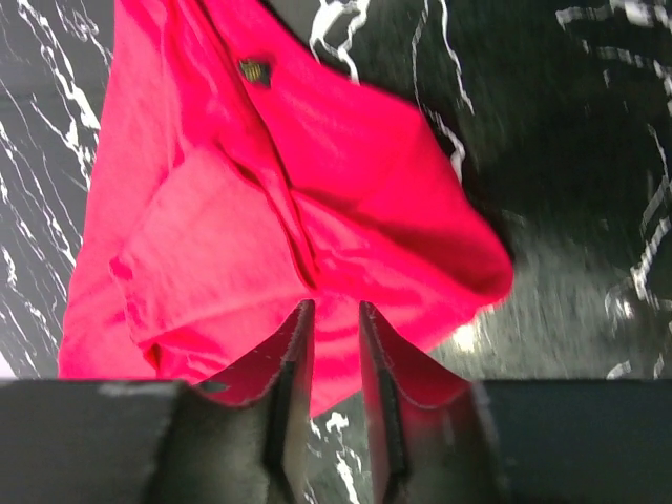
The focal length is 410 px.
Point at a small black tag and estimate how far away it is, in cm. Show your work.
Pixel: (255, 70)
Edges: (240, 68), (270, 75)
Size in pixels = sqrt((270 - 240)^2 + (75 - 68)^2) = 31 px
Real size ≈ 1.3 cm
Depth = focal length * real size / size in pixels = 410 * 1.3 / 31 = 17.2 cm
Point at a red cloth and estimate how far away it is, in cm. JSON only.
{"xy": [246, 198], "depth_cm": 20.5}
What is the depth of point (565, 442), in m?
0.03
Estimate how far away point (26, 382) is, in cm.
3.4
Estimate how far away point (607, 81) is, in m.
0.12
